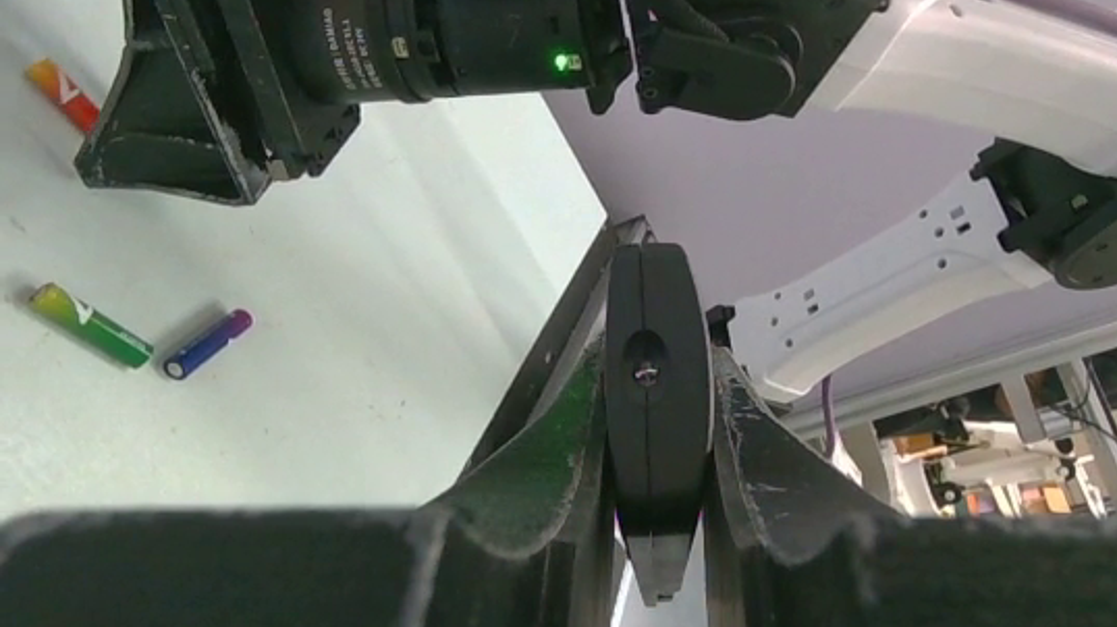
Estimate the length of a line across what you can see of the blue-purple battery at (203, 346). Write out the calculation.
Real size ≈ 4.1 cm
Endpoints: (169, 374), (247, 312)
Size in the image = sqrt((247 - 169)^2 + (374 - 312)^2) = 100 px
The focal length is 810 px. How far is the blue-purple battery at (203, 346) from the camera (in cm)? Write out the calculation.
Depth = focal length * real size / size in the image = 810 * 4.1 / 100 = 33.2 cm
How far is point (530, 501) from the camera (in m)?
0.08
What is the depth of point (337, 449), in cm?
38.7
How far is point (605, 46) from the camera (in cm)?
27.8
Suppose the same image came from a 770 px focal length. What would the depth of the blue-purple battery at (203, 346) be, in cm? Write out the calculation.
Depth = focal length * real size / size in the image = 770 * 4.1 / 100 = 31.6 cm
